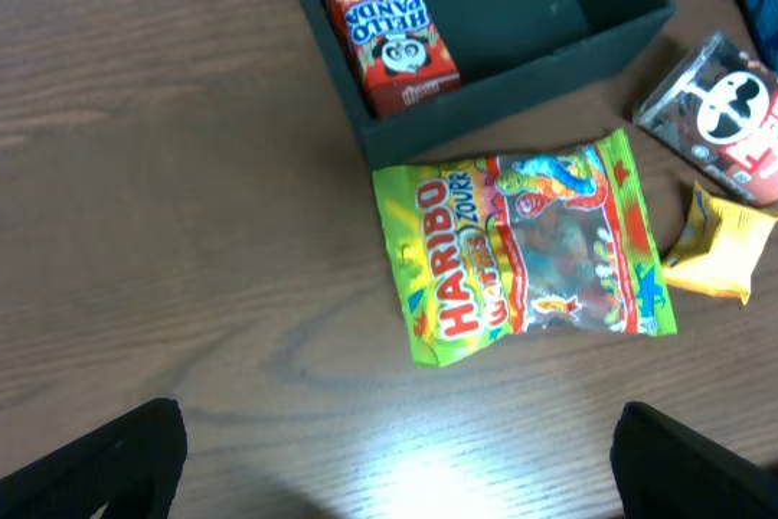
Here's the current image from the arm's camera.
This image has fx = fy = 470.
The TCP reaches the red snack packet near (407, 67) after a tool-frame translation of 1 cm to the right, 5 cm up and 24 cm forward.
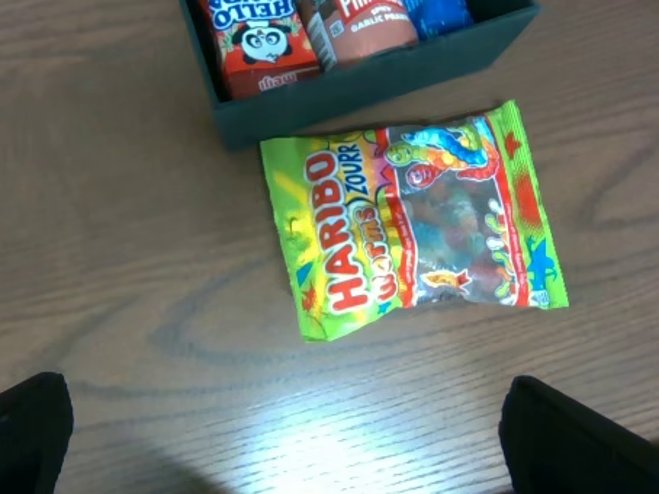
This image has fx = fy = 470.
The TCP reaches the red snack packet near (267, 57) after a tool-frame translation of 1 cm to the left, 4 cm up and 24 cm forward.
